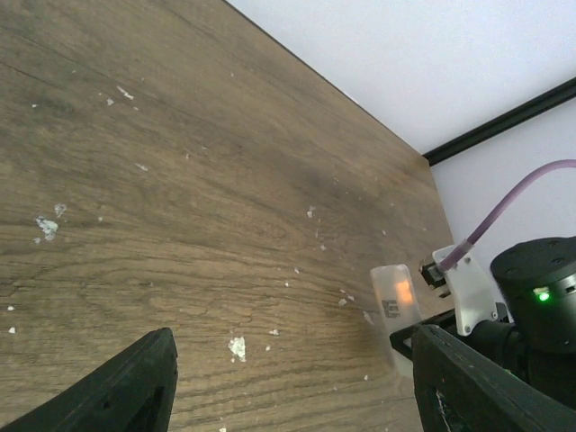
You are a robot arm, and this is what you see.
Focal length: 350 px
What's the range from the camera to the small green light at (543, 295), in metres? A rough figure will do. I'd say 0.22 m.
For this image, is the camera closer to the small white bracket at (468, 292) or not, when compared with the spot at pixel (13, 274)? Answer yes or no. No
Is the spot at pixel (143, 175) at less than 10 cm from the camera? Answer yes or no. No
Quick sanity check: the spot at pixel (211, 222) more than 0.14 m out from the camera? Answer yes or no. Yes
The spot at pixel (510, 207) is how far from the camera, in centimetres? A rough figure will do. Estimated at 77 cm.
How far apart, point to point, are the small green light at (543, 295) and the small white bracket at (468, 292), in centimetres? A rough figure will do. About 10 cm, straight-line.
